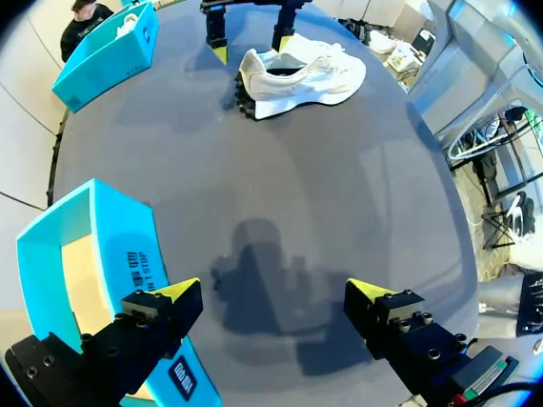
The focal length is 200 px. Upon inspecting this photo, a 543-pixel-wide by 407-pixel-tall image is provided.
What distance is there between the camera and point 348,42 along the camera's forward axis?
443 millimetres

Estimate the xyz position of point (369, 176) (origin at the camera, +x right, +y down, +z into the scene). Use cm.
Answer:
(17.3, -4.8, 32.7)

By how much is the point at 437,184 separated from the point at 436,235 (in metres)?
0.117

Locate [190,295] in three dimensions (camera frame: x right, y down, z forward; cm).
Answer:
(-4.2, 4.7, 8.9)

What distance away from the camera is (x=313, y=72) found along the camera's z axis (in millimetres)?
276

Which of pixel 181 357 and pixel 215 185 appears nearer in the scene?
pixel 181 357

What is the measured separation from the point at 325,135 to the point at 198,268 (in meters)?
0.307

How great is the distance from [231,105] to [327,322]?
414 millimetres

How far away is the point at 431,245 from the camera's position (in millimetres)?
301

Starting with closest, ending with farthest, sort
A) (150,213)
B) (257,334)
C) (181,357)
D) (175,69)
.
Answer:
(181,357), (257,334), (150,213), (175,69)

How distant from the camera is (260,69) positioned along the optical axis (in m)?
0.250

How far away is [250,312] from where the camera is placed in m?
0.264

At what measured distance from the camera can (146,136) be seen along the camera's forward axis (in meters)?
0.326

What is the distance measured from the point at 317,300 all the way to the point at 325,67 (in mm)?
377

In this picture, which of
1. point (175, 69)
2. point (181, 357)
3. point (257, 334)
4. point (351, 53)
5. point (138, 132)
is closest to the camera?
point (181, 357)

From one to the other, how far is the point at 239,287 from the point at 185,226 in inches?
4.86

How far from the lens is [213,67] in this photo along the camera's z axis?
37.9cm

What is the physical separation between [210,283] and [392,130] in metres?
0.455

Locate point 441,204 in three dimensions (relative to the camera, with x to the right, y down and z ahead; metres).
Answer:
(0.371, 0.001, 0.324)

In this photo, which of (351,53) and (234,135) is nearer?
(234,135)

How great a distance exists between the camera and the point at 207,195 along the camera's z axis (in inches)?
11.95

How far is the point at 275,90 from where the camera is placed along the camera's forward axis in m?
0.286

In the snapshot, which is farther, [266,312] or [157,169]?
[157,169]
